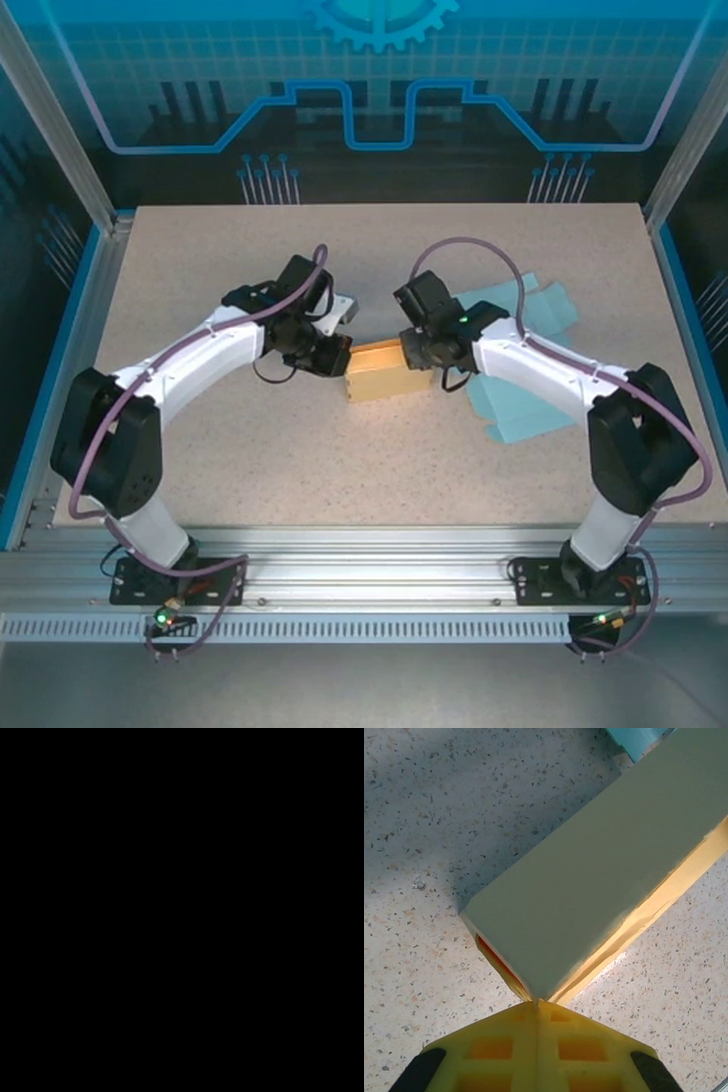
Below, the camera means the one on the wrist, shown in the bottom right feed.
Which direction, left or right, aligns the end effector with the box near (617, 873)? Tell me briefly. The box near (617, 873)? right.
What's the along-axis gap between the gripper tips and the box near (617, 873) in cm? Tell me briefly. Something like 3.0 centimeters.
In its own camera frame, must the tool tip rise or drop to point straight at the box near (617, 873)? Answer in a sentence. Camera frame says up.
